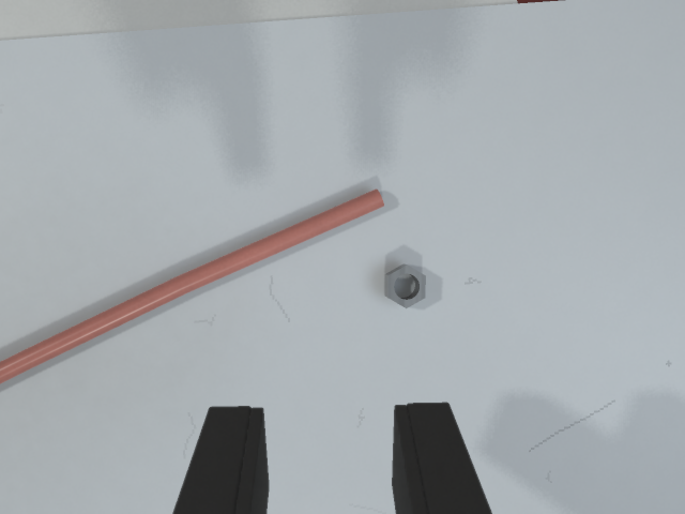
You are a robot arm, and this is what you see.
measured depth of the surface at column 605, row 318	0.174 m
the nut at column 414, row 295 range from camera	0.164 m
the surface at column 659, row 109 observed depth	0.173 m
depth at the surface at column 545, row 496	0.174 m
depth at the surface at column 658, row 242	0.175 m
the surface at column 493, row 256 camera distance	0.170 m
